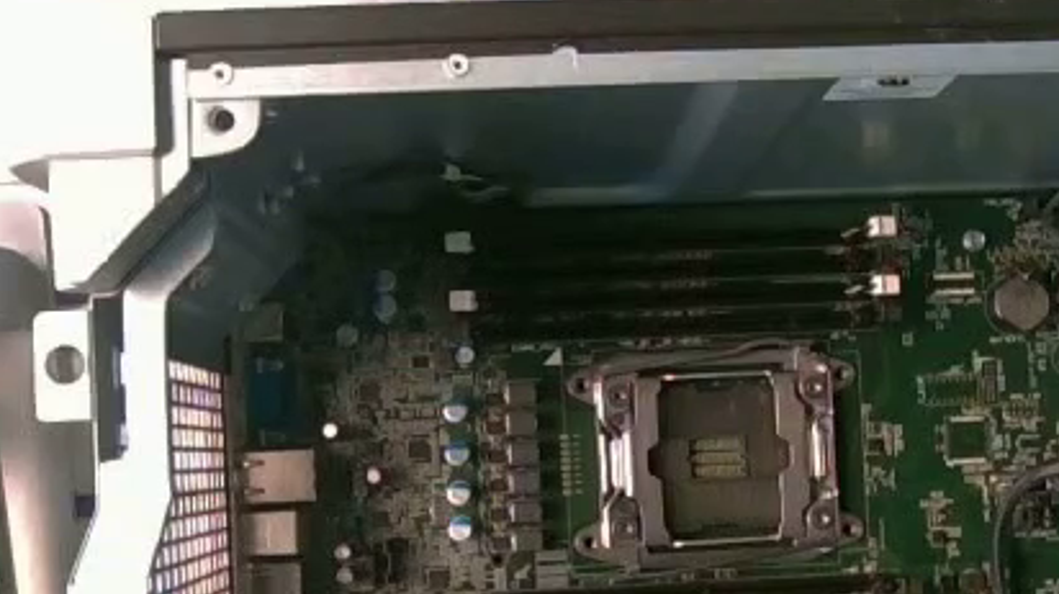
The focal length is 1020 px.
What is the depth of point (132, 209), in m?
0.214
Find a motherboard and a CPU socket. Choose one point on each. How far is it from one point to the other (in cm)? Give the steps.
Motherboard: pixel (631, 484), depth ≈ 35.6 cm
CPU socket: pixel (715, 441), depth ≈ 36.2 cm
Offset across the image ≈ 3.4 cm
Depth offset = 36.2 − 35.6 = 0.6 cm
Total distance = √(offset across the image² + depth offset²) = √(3.4² + 0.6²) = 3.5 cm
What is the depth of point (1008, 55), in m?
0.236
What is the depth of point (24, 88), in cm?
21.2
